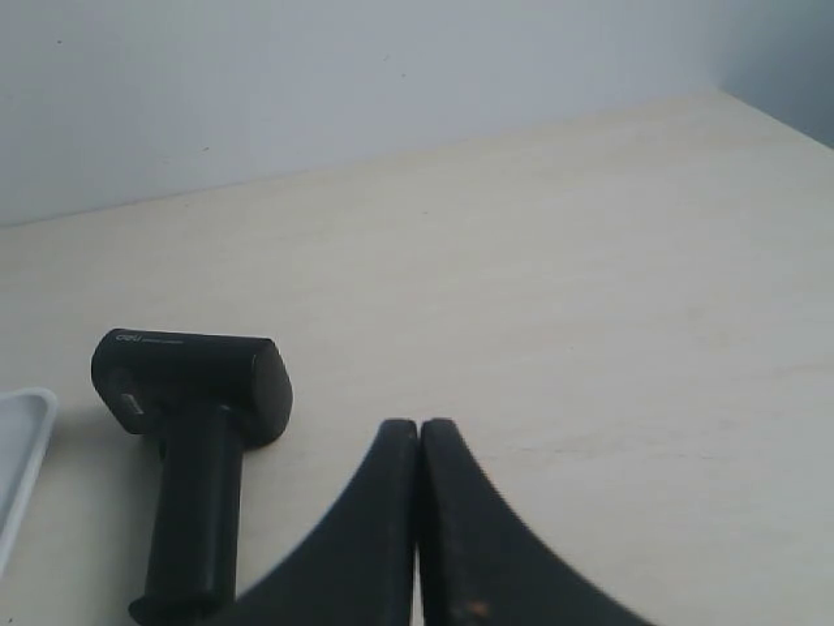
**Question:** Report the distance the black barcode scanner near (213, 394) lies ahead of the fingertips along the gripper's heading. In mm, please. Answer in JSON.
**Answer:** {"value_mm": 195}

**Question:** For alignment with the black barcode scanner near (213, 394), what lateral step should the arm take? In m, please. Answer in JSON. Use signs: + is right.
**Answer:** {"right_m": -0.105}

